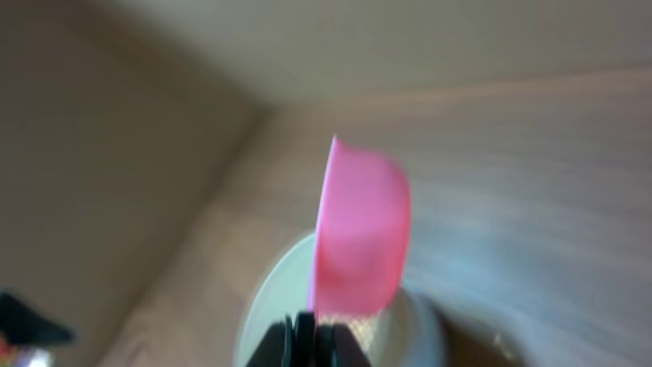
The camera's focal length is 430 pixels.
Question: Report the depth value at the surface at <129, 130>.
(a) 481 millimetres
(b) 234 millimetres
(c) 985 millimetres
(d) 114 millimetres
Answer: c

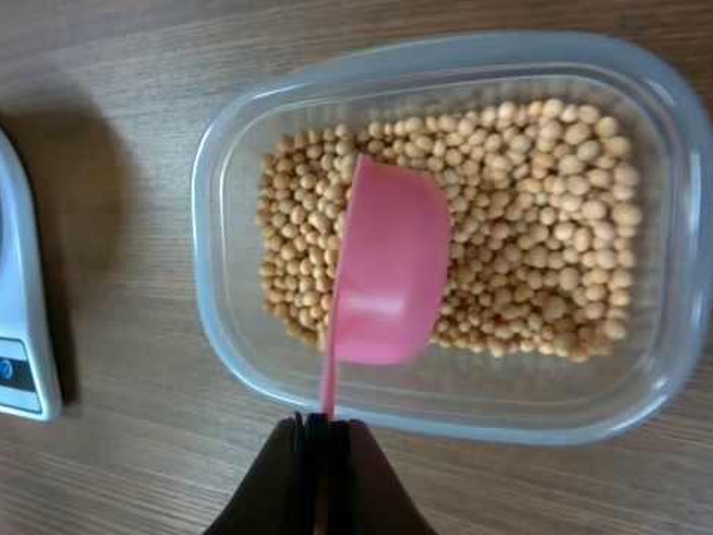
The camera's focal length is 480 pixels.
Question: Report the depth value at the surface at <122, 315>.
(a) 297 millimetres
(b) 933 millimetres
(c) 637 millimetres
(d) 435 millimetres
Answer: a

